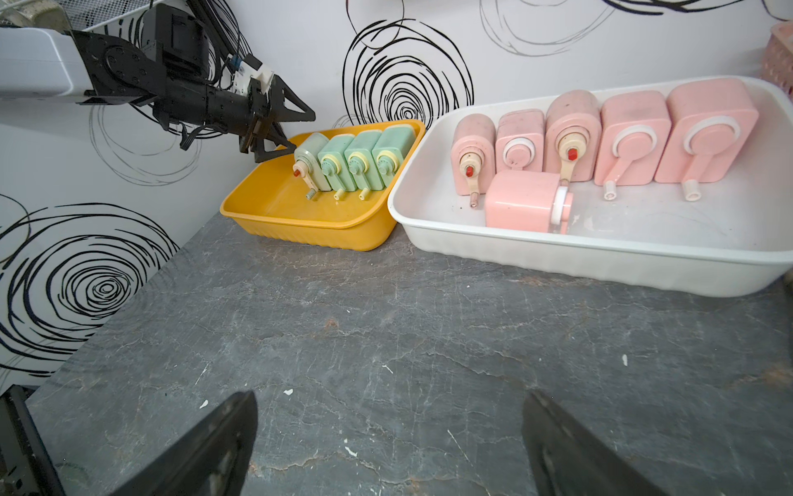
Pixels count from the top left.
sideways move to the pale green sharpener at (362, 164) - 1.8 inches to the left.
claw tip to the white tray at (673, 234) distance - 13.5 inches.
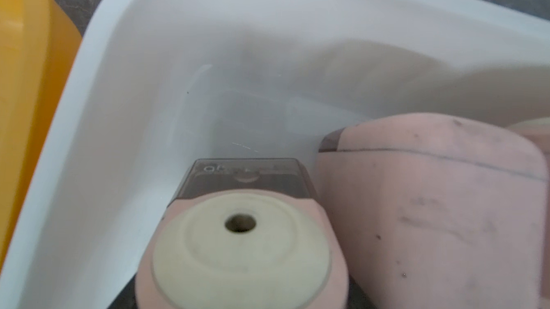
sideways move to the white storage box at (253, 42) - 0.2 inches to the right.
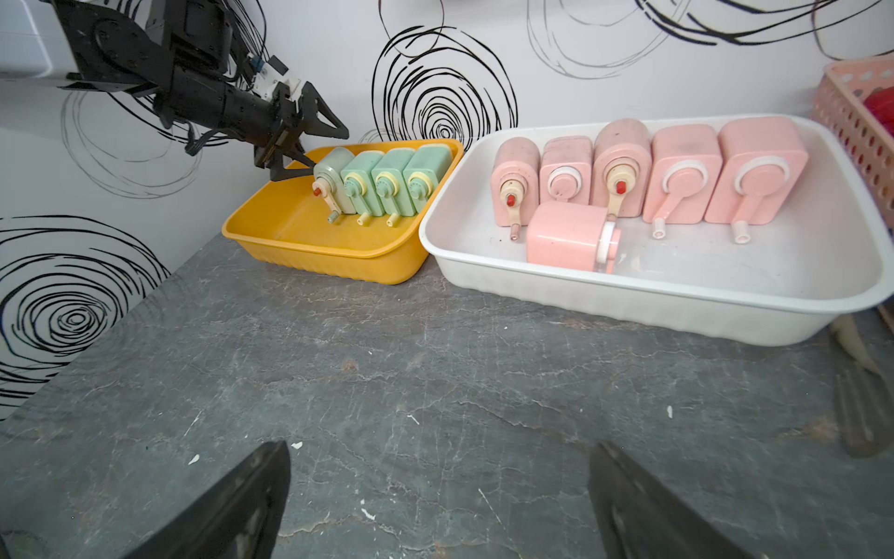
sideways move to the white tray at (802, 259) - 12.7 inches to the right.
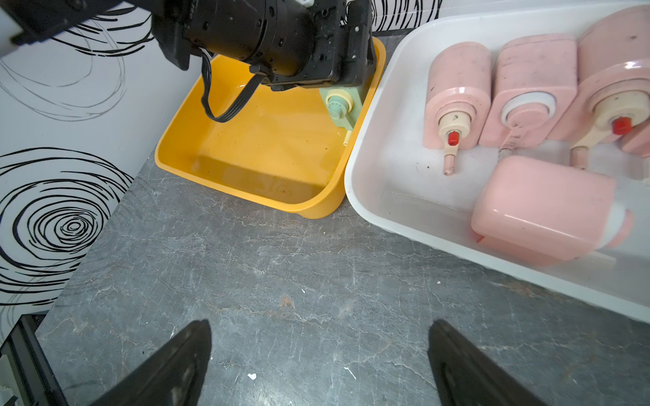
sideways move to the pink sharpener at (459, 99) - 4.9 inches to the right.
